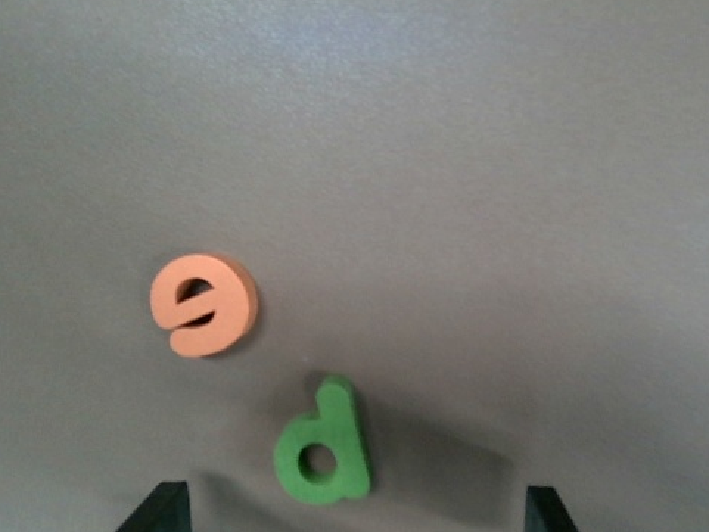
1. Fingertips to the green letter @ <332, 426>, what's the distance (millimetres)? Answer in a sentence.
The gap between the jaw tips and the green letter @ <332, 426> is about 31 millimetres.
